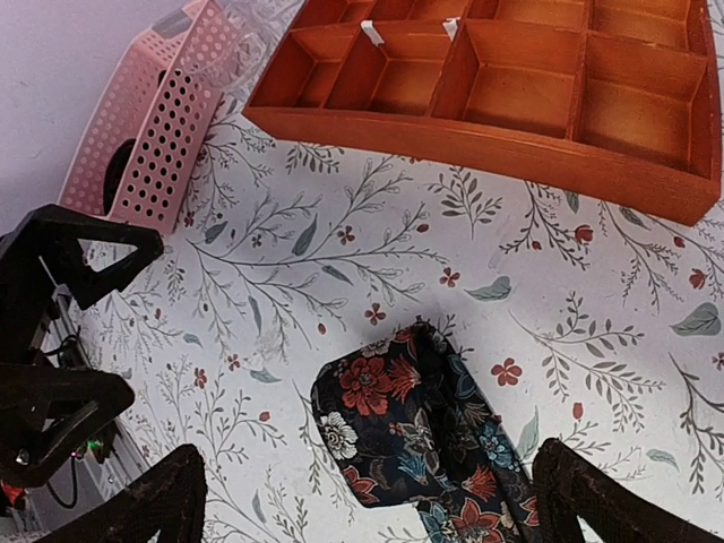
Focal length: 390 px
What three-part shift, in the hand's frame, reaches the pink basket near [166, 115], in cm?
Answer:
20.2 cm to the left, then 8.4 cm up, then 31.4 cm forward
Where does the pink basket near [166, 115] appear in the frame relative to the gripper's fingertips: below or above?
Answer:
Above
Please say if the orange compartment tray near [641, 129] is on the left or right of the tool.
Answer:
Right
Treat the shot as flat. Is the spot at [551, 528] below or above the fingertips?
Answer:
Below
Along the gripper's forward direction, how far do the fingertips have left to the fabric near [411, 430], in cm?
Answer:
6.0 cm
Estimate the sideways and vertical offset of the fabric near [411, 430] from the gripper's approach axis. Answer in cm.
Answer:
2.1 cm to the right, then 5.5 cm down
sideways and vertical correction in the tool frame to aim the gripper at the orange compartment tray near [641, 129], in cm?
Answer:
17.9 cm to the right, then 8.6 cm up
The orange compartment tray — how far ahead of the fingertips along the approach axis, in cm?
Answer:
15.0 cm
